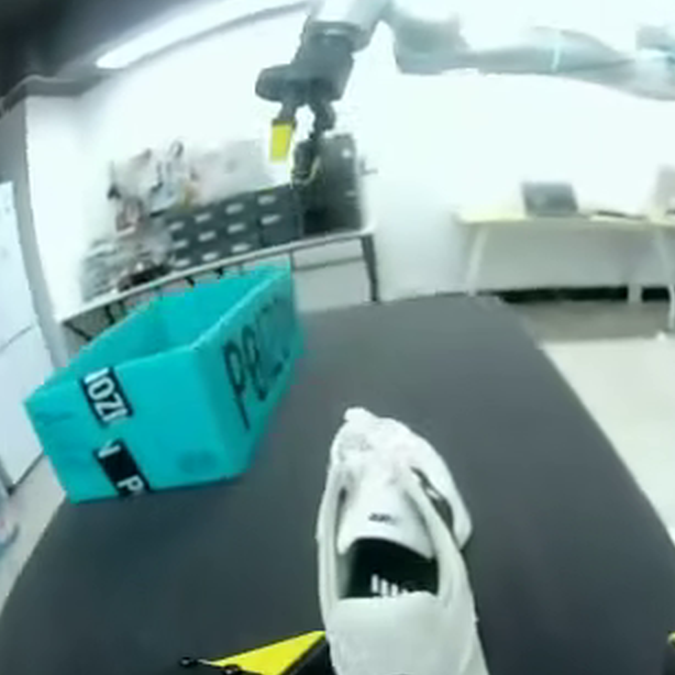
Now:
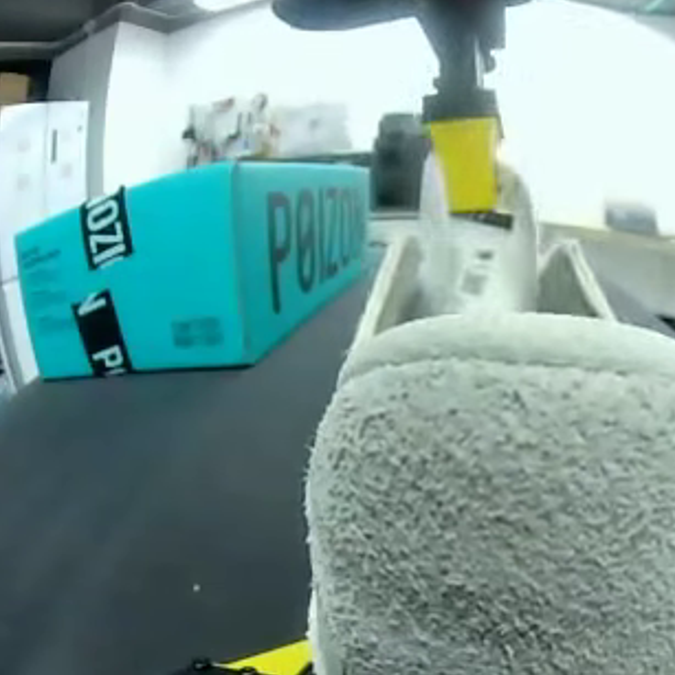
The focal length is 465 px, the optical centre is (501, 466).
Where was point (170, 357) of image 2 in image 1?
[180, 480]
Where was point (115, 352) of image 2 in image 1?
[136, 480]
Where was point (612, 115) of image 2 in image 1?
[518, 104]
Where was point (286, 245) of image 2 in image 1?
[243, 377]
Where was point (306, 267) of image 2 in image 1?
[260, 379]
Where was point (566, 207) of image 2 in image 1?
[483, 205]
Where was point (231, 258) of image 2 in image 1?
[210, 411]
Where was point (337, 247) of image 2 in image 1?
[278, 347]
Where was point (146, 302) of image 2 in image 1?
[152, 446]
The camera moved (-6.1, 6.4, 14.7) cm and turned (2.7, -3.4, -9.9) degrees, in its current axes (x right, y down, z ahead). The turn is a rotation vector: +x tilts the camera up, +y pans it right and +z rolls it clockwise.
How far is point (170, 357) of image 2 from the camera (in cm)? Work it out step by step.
In image 1: (180, 480)
Lens distortion: too large to triangulate
Depth: about 29.6 cm
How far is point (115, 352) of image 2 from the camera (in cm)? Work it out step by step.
In image 1: (136, 480)
Lens distortion: too large to triangulate
Depth: about 28.5 cm
